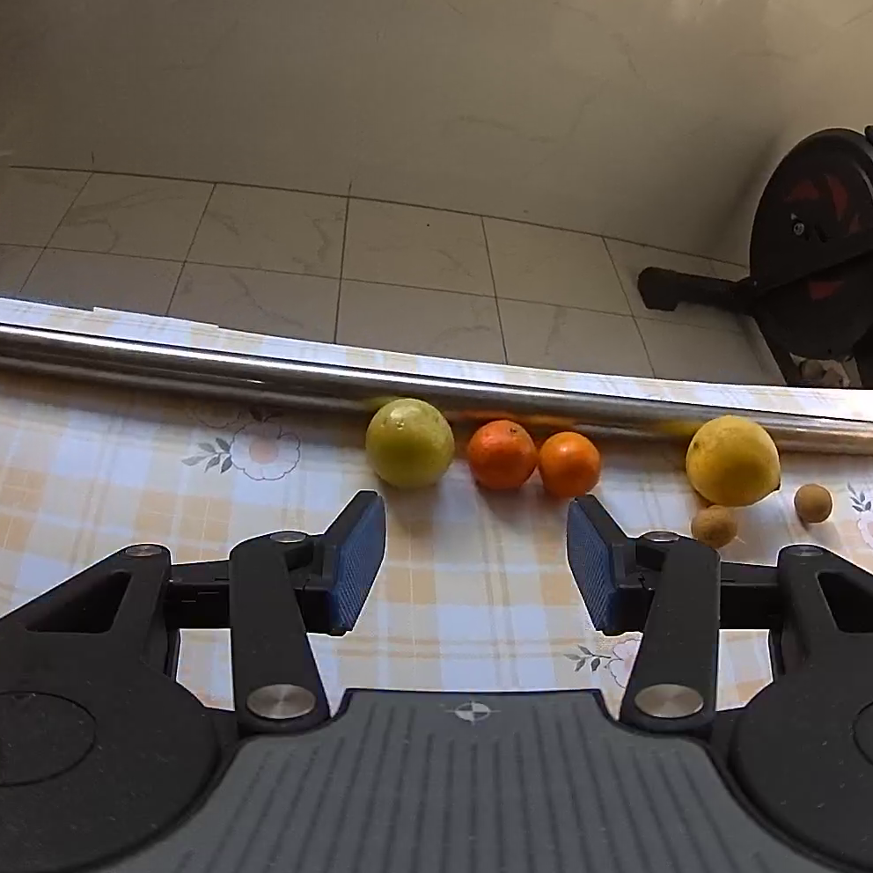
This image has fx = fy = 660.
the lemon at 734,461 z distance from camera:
34.9 centimetres.
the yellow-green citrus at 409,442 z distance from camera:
31.9 centimetres.
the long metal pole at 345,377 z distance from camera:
34.6 centimetres.
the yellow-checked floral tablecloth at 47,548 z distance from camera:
25.2 centimetres.
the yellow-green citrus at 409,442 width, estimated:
4.5 centimetres.
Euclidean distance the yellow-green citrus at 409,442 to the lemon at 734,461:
18.2 centimetres.
